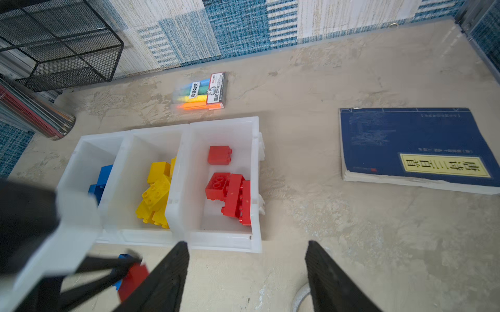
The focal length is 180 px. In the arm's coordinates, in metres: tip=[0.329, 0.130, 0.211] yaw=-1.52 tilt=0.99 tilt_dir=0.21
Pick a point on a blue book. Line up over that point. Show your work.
Blue book: pixel (426, 147)
Spot straight below the gripper: (276, 255)
Gap right in the picture ≈ 0.237 m
Gap up in the picture ≈ 0.130 m
Picture right, in the arm's axes = (cos(yaw), sin(yaw)) = (cos(-1.52), sin(-1.52)) = (0.051, -0.999)
Picture up, in the arm's axes = (-sin(yaw), cos(yaw)) = (0.999, 0.051)
Move = gap right · picture right + gap up · picture up = 0.237 · (0.051, -0.999) + 0.130 · (0.999, 0.051) = (0.142, -0.230) m
Goal = tip + move = (0.329, 0.130) + (0.142, -0.230) = (0.471, -0.100) m
Length of the move = √(0.142² + (-0.230)²) = 0.270 m
Lined up already (within 0.02 m)? 0.270 ≥ 0.02, so no
